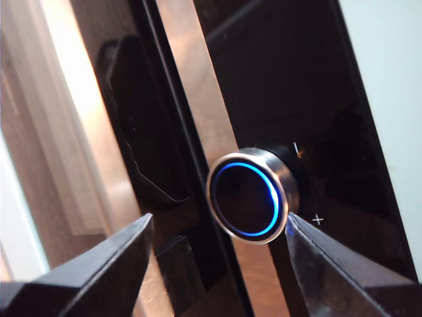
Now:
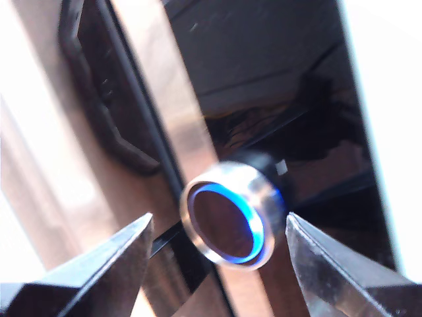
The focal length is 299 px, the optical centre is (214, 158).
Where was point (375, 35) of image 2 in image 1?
[367, 32]
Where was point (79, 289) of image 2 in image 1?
on the gripper
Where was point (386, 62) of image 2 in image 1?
[376, 52]
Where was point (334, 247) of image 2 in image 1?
on the gripper
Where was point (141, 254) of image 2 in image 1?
on the gripper
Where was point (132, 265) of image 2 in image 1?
on the gripper
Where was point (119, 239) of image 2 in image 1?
on the gripper
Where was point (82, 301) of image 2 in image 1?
on the gripper
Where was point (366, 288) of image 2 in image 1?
on the gripper
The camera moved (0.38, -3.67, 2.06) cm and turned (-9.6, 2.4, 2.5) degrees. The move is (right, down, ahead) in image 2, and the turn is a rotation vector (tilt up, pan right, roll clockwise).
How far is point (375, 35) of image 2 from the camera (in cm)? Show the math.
Same point in image 1: (367, 32)
Lens distortion: small
Corrected for the turn = (367, 32) rotated by (9.6, -2.4, -2.5) degrees = (358, -36)
Parallax in y = -36 − 35 = -71 px
Pixels from centre = -36 − 158 = -194 px
Depth = (focal length × move down − pixels from centre × move ahead) / parallax = (299 × (-3.67) − (-194) × 2.06) / (-71) = (-1097.33 − (-399.64)) / (-71) = -697.69 / (-71) = 9.8 cm
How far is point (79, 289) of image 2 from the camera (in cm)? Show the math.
Same point in image 1: it moves with the camera, so can't triangulate
Depth by eye ≈ 7.5 cm
